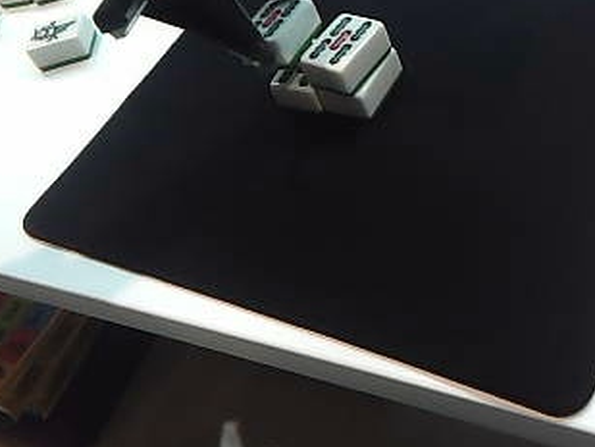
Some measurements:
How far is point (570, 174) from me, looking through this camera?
Approximately 43.0 centimeters.
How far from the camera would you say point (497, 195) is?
Approximately 43.8 centimeters.
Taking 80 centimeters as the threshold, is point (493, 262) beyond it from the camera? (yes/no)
No.
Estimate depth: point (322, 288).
Approximately 44.4 centimeters.
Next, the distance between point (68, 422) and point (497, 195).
Approximately 111.3 centimeters.
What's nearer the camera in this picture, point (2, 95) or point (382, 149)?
Point (382, 149).
